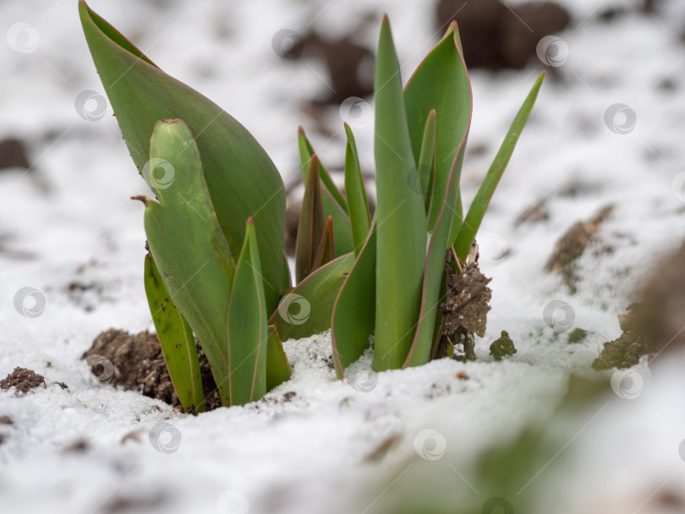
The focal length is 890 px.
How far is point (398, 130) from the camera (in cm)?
21.7
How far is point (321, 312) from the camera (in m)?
0.27
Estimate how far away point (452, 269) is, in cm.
24.6
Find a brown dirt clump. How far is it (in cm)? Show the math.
Position in the image: (145, 366)
Opposite edges: (92, 346), (219, 398)
Apparent size = √((219 − 92)² + (398 − 346)²) = 137 px
Real size ≈ 5.0 cm
Depth = focal length × real size ÷ apparent size = 890 × 5.0 ÷ 137 = 32.5 cm
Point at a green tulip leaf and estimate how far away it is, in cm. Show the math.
Position in the image: (394, 216)
Opposite edges: (386, 19), (399, 366)
Apparent size = √((399 − 386)² + (366 − 19)²) = 347 px
Real size ≈ 8.9 cm
Depth = focal length × real size ÷ apparent size = 890 × 8.9 ÷ 347 = 22.8 cm
